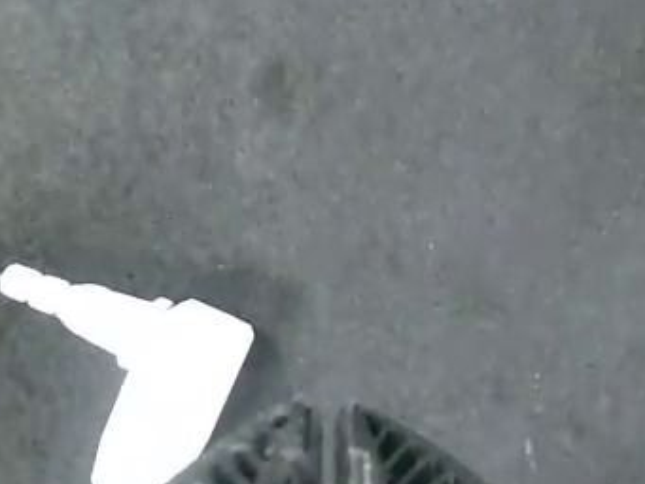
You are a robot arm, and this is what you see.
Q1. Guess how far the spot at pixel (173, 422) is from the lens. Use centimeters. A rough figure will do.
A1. about 21 cm

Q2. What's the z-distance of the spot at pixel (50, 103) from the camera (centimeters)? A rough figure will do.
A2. about 22 cm

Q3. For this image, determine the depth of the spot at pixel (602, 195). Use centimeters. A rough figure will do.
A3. about 21 cm

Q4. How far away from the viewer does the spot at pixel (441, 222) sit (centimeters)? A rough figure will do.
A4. about 21 cm

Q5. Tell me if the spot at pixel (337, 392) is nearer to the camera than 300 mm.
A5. yes

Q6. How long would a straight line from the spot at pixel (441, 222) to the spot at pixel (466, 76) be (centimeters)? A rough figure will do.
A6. about 4 cm

